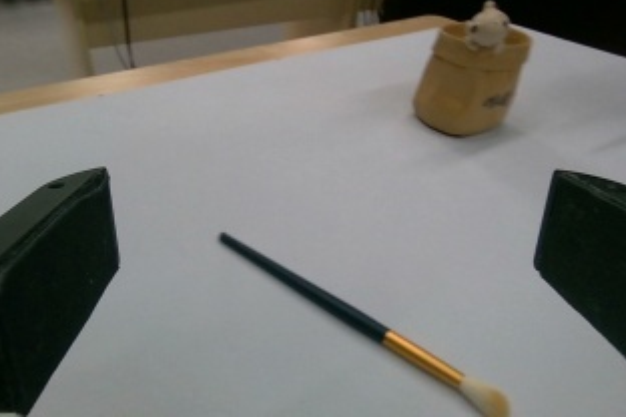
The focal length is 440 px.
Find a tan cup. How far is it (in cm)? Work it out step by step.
Pixel: (468, 83)
Edges: (428, 63), (513, 92)
Apparent size = sqrt((513 - 428)^2 + (92 - 63)^2) = 90 px
True size: about 7.3 cm
Depth = focal length * true size / apparent size = 440 * 7.3 / 90 = 35.7 cm
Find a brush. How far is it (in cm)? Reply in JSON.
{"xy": [486, 397], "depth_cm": 17.8}
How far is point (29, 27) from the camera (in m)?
2.67
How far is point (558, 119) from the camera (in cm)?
40.2
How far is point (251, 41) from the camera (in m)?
2.52
